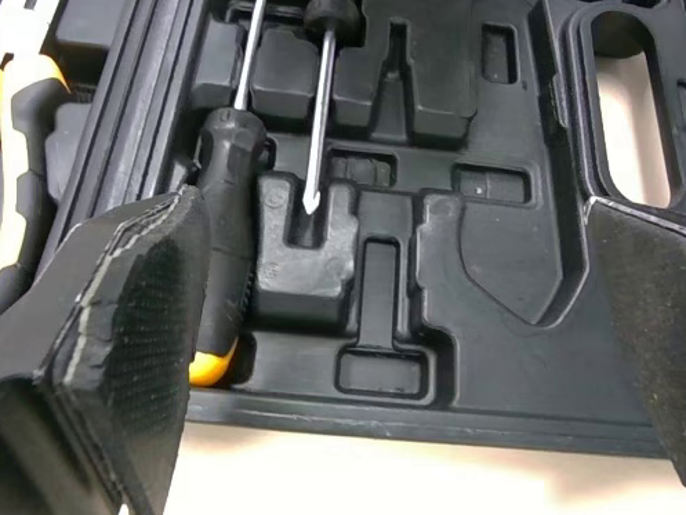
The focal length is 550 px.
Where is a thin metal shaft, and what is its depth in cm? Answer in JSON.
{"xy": [329, 47], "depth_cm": 19.0}
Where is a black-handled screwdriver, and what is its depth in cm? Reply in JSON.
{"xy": [233, 133], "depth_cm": 17.4}
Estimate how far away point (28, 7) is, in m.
0.18
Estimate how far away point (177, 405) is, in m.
0.08
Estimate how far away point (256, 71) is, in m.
0.19
